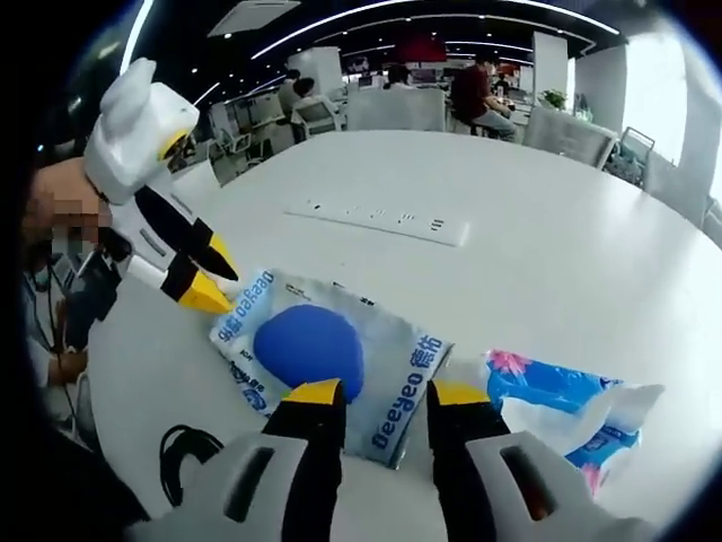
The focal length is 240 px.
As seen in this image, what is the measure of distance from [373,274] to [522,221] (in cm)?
23.4

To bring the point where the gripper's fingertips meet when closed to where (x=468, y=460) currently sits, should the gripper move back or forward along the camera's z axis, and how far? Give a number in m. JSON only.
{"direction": "back", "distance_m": 0.079}

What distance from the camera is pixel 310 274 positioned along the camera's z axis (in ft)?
0.890

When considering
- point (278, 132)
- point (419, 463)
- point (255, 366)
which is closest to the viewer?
point (419, 463)

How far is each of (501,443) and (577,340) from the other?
0.192m

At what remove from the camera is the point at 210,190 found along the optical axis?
1.466 metres

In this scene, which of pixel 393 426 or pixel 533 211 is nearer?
pixel 393 426

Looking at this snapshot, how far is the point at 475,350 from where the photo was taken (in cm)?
18.3

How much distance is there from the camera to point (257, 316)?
217 mm

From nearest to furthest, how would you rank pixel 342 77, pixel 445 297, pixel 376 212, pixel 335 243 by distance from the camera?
pixel 445 297, pixel 335 243, pixel 376 212, pixel 342 77

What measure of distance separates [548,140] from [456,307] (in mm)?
901

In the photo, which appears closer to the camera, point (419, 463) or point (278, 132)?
point (419, 463)

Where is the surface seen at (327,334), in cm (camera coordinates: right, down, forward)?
(-4.4, 5.0, 19.2)

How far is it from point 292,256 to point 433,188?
26.2 centimetres

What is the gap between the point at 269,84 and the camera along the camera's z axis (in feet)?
12.085

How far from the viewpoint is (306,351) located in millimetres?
183

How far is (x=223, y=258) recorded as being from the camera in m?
0.192

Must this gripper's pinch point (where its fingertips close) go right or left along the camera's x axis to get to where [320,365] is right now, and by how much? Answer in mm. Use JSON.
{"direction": "left", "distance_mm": 58}

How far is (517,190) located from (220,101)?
6247 mm

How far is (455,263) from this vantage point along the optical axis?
256 mm

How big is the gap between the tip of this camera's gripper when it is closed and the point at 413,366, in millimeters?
42

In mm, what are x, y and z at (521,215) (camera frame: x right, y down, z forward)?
(218, -92, 312)

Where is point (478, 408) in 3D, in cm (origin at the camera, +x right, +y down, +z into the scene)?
(3.7, 5.0, 7.4)

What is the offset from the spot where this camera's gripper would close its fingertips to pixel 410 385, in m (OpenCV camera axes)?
(0.010, 0.024, 0.030)

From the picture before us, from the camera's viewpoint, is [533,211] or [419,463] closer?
[419,463]

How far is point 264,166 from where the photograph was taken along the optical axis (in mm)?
689

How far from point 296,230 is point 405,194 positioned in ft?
0.613
